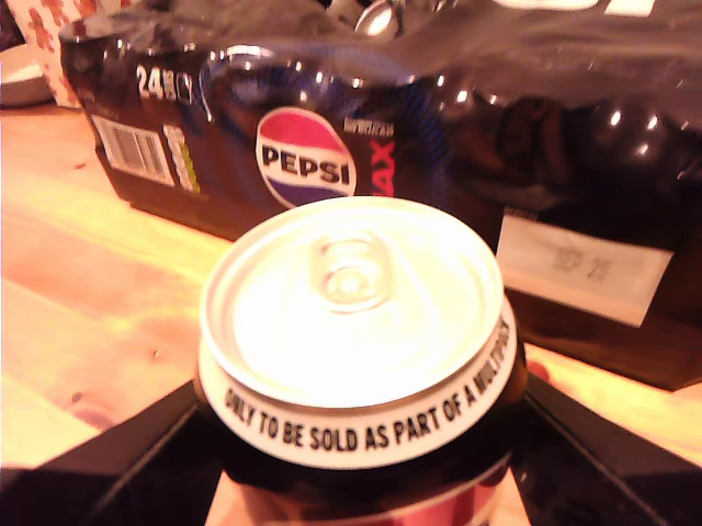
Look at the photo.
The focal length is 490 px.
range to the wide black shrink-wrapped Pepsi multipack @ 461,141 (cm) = 19.4
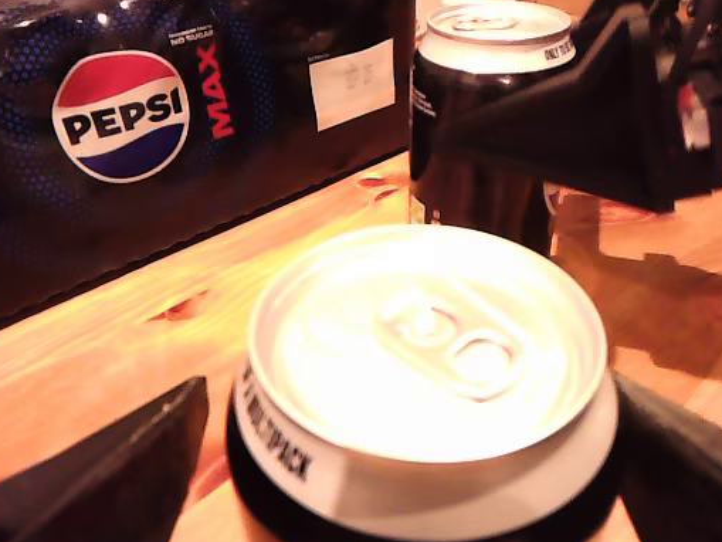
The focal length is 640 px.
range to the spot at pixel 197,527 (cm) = 19.6
